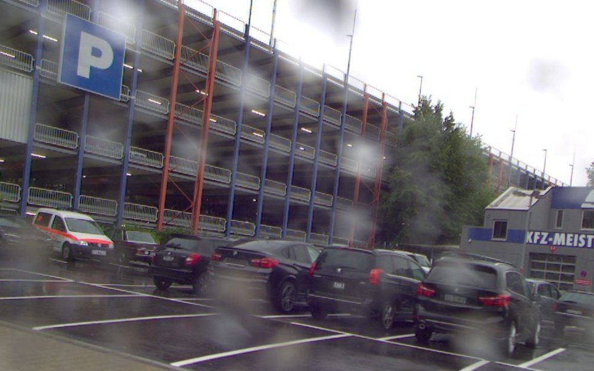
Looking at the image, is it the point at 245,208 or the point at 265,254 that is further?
the point at 245,208

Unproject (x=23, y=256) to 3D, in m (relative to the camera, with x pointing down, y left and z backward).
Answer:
(2.48, 9.82, -21.52)

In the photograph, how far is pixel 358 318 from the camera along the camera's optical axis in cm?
1407

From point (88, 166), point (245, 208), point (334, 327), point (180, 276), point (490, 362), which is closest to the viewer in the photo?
point (490, 362)

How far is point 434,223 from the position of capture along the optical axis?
47947 millimetres

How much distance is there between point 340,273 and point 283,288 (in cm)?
152

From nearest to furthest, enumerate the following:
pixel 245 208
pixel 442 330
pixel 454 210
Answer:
1. pixel 442 330
2. pixel 454 210
3. pixel 245 208

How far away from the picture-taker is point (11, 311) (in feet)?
29.2

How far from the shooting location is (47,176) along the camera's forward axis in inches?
1558

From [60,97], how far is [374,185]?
26319 mm

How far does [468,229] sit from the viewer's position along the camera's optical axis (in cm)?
4648

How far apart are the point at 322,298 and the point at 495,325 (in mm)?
3668

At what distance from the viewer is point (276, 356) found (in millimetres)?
7706

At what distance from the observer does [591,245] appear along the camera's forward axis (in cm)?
3969

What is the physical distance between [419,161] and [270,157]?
1152 centimetres

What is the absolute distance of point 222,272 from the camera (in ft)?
42.8

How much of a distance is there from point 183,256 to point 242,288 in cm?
265

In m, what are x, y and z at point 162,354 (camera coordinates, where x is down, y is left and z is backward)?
(1.99, 1.64, -7.17)

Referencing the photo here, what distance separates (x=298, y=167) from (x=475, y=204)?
14925 millimetres

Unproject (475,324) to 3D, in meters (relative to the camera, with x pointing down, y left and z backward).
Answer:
(2.29, -3.07, -10.00)

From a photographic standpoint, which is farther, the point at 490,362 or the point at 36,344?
the point at 490,362

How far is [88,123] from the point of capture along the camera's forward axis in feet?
120

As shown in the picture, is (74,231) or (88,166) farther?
(88,166)
